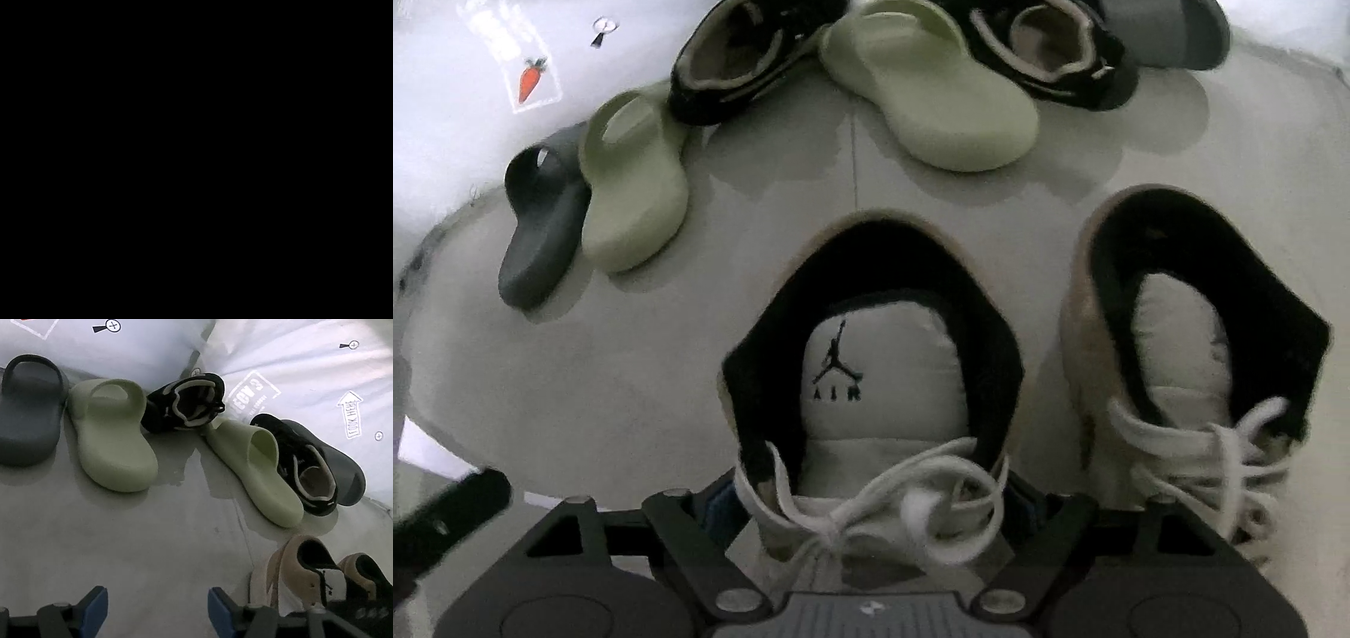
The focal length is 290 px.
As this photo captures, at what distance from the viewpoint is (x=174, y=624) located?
0.774 ft

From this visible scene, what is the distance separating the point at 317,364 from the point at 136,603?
59.0 centimetres

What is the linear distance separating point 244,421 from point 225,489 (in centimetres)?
25.4

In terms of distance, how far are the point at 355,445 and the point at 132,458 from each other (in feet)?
2.077

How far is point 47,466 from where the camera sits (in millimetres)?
309

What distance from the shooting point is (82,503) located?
0.960ft

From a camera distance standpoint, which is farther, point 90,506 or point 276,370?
point 276,370

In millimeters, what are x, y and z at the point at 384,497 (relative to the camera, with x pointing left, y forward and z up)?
(-651, 858, -41)

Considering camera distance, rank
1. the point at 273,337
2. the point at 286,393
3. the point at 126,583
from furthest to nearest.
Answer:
the point at 286,393
the point at 273,337
the point at 126,583

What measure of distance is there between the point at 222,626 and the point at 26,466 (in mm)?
287

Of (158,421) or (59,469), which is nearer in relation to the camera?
(59,469)

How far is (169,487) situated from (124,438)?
0.286 ft

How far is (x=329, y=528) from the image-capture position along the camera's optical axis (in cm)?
53.9

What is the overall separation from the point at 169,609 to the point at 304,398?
0.558m

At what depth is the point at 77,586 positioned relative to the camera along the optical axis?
21.9 centimetres

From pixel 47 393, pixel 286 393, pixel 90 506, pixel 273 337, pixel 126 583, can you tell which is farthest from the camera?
pixel 286 393

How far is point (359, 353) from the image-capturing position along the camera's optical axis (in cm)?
54.9

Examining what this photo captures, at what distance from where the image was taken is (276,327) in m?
0.510

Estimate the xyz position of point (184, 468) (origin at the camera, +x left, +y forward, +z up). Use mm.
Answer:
(18, 440, 16)

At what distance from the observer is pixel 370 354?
548mm

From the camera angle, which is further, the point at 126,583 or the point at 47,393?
the point at 47,393

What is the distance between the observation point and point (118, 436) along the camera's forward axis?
36.7 cm

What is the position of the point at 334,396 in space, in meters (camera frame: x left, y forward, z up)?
(-0.328, 0.620, 0.201)
